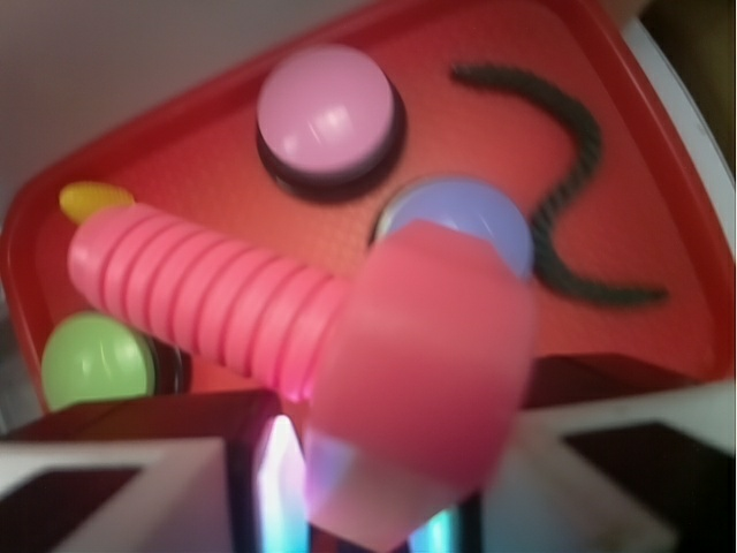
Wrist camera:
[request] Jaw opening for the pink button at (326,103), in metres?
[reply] 0.071m
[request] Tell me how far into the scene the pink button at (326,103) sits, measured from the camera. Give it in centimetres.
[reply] 19.0cm
